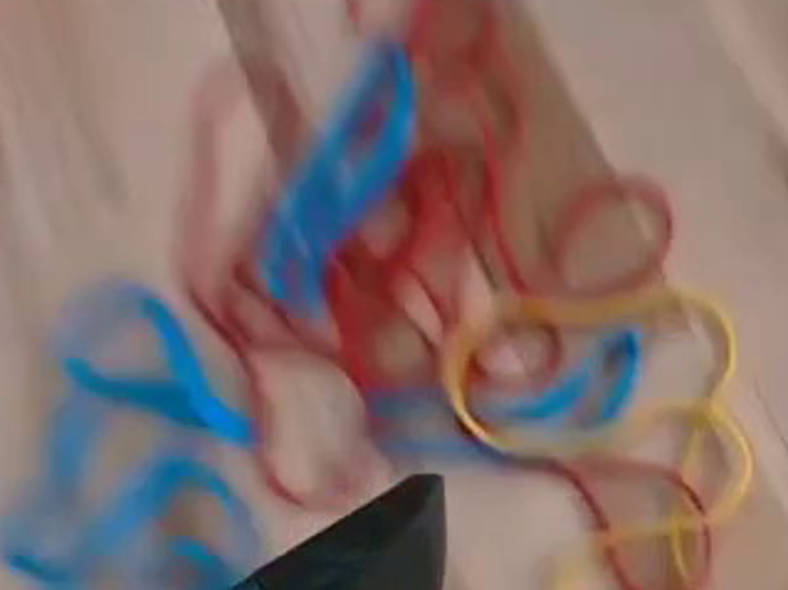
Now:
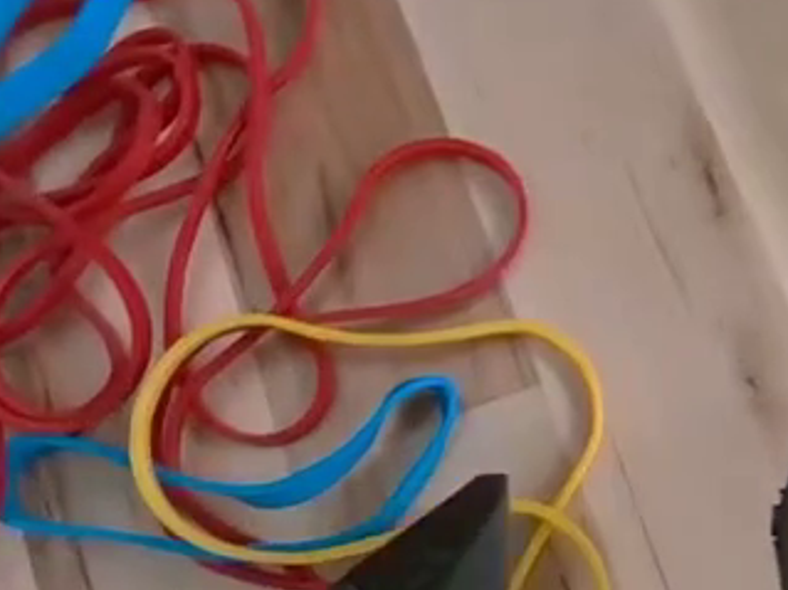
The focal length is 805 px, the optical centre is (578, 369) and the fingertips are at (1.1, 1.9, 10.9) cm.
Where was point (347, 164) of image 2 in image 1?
[551, 202]
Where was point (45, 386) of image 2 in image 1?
[386, 365]
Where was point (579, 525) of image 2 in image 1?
[726, 414]
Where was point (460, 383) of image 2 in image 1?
[640, 333]
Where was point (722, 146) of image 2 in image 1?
out of view
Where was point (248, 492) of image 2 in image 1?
[514, 413]
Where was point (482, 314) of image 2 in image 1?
[649, 289]
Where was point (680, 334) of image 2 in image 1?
[781, 286]
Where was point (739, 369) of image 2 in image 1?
out of view
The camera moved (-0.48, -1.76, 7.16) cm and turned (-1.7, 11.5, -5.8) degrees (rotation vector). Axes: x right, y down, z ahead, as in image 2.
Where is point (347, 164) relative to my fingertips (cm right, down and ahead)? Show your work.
Match in image 1: (551, 202)
Lens distortion: small
Corrected for the turn = (551, 202) rotated by (1.7, -11.5, 5.8) degrees = (405, 162)
Shift in x = 405 - 347 = 58 px
Pixels from centre = 405 - 578 = -173 px
Depth = (focal length * move right - pixels from centre * move ahead) / shift = (805 * (-0.48) - (-173) * 7.16) / 58 = (-386.4 - (-1238.68)) / 58 = 852.28 / 58 = 14.7 cm
Right of the camera = (x - centre x) * depth / focal length = (347 - 578) * 14.7 / 805 = -4.2 cm
Down from the camera = (y - centre y) * depth / focal length = (164 - 369) * 14.7 / 805 = -3.7 cm
Offset = (right, down, depth) - fingertips = (-4.2, -3.7, 14.7) - (1.1, 1.9, 10.9) = (-5.3, -5.6, 3.8) cm
Between the fingers? no
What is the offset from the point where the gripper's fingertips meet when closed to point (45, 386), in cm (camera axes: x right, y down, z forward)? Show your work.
Match in image 1: (386, 365)
Lens distortion: small
Corrected for the turn = (386, 365) rotated by (1.7, -11.5, 5.8) degrees = (207, 310)
Shift in x = 207 - 45 = 162 px
Pixels from centre = 207 - 578 = -371 px
Depth = (focal length * move right - pixels from centre * move ahead) / shift = (805 * (-0.48) - (-371) * 7.16) / 162 = (-386.4 - (-2656.36)) / 162 = 2269.96 / 162 = 14.0 cm
Right of the camera = (x - centre x) * depth / focal length = (45 - 578) * 14.0 / 805 = -9.3 cm
Down from the camera = (y - centre y) * depth / focal length = (386 - 369) * 14.0 / 805 = 0.3 cm
Offset = (right, down, depth) - fingertips = (-9.3, 0.3, 14.0) - (1.1, 1.9, 10.9) = (-10.4, -1.6, 3.1) cm
Between the fingers? no
